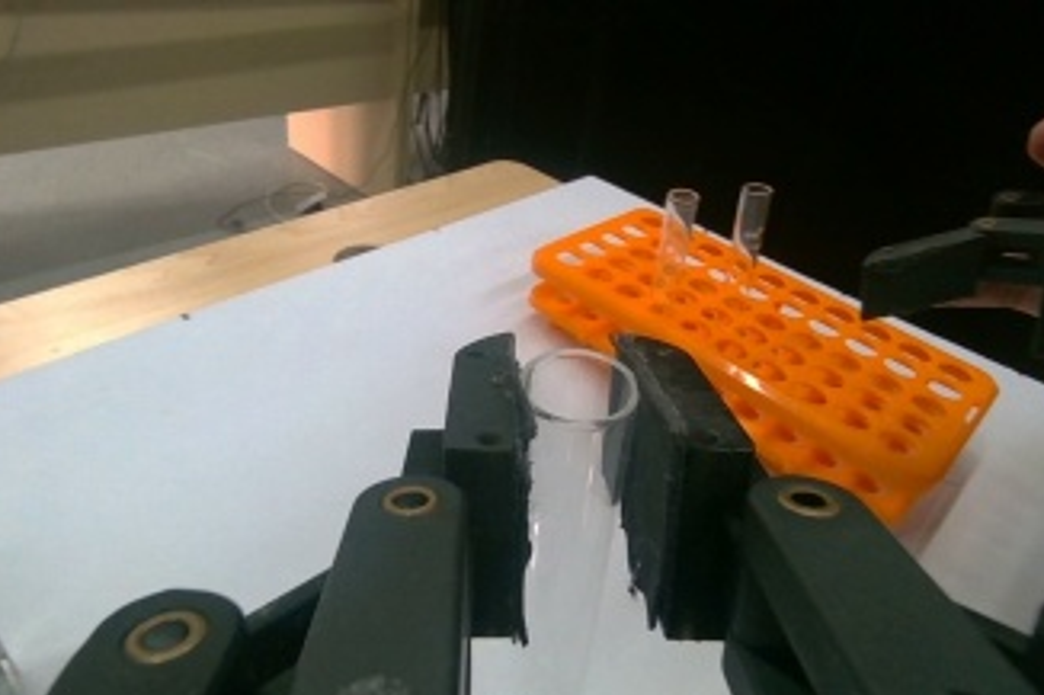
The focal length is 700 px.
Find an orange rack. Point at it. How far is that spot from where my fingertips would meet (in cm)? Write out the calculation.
Where the fingertips would meet: at (557, 396), depth: about 11.2 cm
Orange rack: at (856, 405), depth: about 34.0 cm
Forward = object depth - fingertip depth = 34.0 - 11.2 = 22.8 cm
Right of the fingertips: about 16.7 cm
Down from the fingertips: about 0.8 cm
Distance = sqrt(forward^2 + right^2 + down^2) = sqrt(22.8^2 + 16.7^2 + 0.8^2) = 28.3 cm
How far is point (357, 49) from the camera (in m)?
1.683
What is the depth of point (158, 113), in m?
1.459
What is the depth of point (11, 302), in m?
0.426
